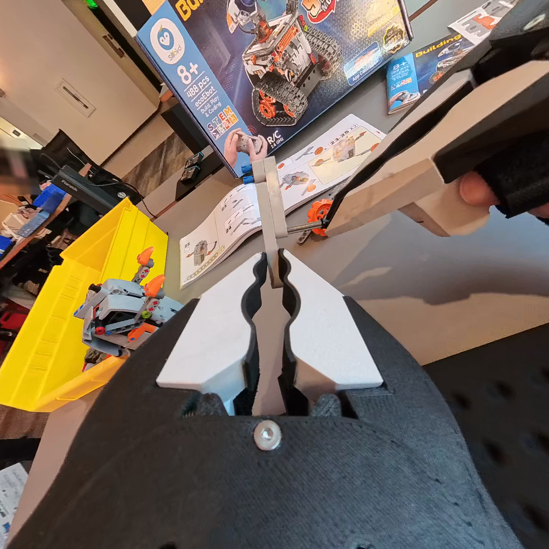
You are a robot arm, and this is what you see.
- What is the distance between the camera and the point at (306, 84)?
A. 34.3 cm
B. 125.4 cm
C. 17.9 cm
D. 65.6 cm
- A
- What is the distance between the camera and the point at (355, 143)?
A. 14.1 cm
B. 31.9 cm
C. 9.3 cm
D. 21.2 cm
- B
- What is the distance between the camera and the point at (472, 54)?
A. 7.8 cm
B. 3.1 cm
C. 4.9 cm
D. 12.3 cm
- D
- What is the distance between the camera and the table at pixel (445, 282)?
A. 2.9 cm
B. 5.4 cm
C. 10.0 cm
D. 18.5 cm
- D
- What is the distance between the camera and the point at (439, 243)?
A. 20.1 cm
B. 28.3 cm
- A
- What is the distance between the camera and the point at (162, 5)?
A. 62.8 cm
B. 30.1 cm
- B
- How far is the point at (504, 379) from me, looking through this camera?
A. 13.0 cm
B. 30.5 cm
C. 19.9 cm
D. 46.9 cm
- A
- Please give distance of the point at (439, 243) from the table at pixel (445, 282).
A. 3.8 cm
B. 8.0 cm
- A
